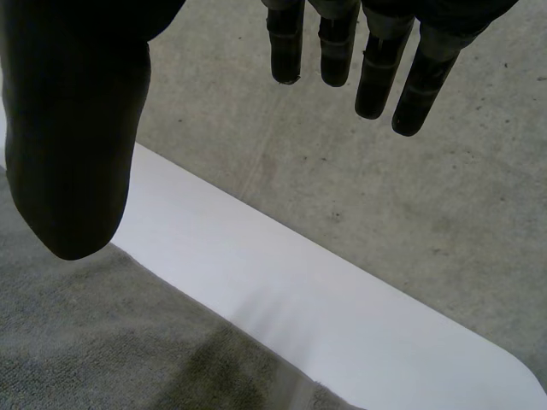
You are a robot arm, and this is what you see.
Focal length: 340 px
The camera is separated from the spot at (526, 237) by 59 cm.
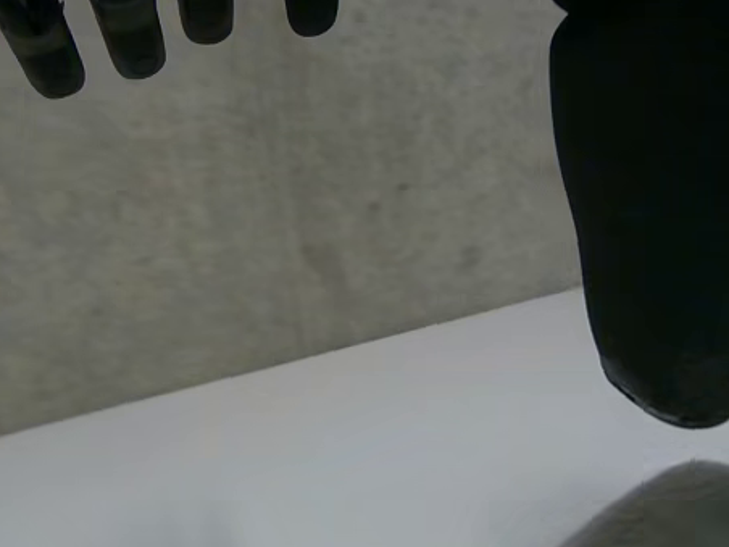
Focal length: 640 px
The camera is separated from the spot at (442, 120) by 72 cm.
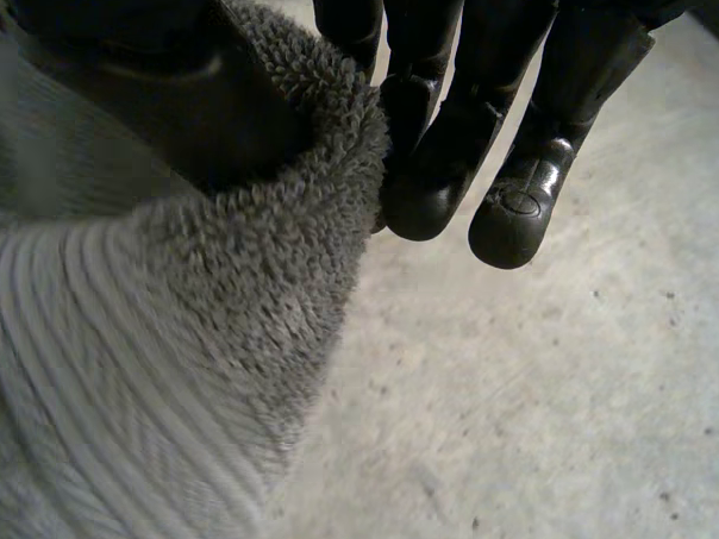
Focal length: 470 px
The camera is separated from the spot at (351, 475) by 53 cm.
